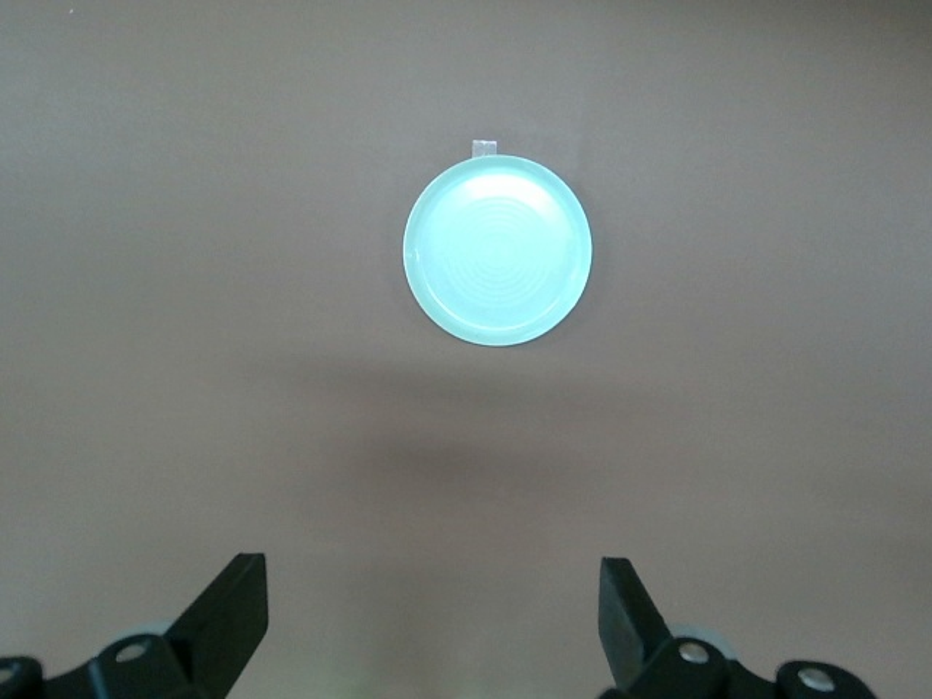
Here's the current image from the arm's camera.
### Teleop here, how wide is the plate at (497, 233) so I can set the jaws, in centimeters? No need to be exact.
Maybe 18 cm.

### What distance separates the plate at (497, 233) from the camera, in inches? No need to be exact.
That's 22 in.

